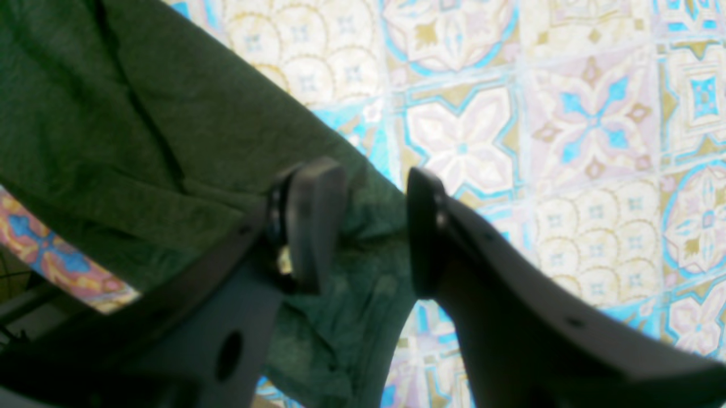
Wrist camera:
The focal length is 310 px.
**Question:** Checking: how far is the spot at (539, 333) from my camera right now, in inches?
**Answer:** 2.2 inches, roughly.

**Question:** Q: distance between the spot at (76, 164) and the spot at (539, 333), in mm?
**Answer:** Estimated: 244 millimeters.

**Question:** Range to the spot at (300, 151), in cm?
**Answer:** Close to 18.7 centimeters.

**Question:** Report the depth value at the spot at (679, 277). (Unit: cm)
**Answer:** The spot at (679, 277) sits about 22.5 centimeters away.

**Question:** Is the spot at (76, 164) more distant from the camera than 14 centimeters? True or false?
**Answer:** True

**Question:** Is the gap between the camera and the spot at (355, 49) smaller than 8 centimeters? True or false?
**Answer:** False

